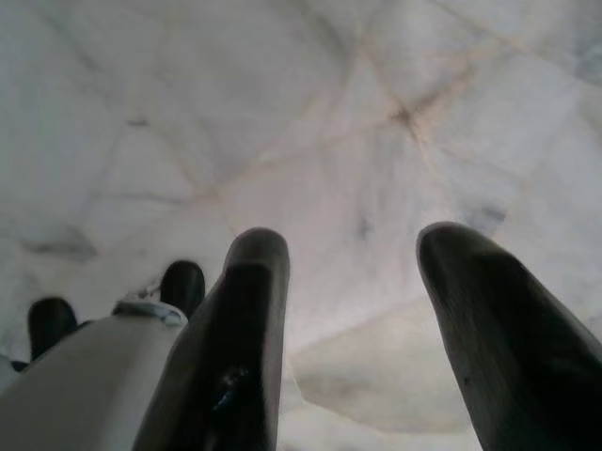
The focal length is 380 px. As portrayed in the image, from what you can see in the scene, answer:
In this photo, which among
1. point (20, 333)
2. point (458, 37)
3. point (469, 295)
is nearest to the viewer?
point (469, 295)

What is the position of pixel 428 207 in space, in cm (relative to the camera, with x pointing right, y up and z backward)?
(22.7, 2.8, -68.7)

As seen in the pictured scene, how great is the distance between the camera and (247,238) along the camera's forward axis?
0.310 feet

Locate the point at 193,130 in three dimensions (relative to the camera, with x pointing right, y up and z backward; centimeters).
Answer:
(-18.6, 15.7, -64.4)

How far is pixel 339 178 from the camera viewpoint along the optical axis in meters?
0.669

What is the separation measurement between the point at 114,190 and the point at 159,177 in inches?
3.03

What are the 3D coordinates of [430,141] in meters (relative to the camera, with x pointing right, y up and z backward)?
(0.230, 0.147, -0.687)

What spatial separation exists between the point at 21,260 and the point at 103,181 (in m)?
0.184

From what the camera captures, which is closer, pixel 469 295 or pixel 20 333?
pixel 469 295

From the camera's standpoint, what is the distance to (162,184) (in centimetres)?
63.9

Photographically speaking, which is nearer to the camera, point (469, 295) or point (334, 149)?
point (469, 295)

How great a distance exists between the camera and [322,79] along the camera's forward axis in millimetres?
666

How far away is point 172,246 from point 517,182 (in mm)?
634

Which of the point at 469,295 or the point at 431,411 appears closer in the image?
the point at 469,295

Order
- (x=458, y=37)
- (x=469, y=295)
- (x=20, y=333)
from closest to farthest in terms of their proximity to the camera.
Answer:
1. (x=469, y=295)
2. (x=20, y=333)
3. (x=458, y=37)

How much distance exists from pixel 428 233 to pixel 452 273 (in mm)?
21

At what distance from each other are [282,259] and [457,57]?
29.02 inches

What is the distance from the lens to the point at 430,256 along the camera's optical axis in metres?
0.093

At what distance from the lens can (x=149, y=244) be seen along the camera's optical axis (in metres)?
0.637

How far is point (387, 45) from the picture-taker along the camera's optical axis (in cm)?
67.8

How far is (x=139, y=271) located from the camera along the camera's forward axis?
637 mm

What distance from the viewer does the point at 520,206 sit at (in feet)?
2.327

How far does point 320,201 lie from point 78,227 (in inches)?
16.00
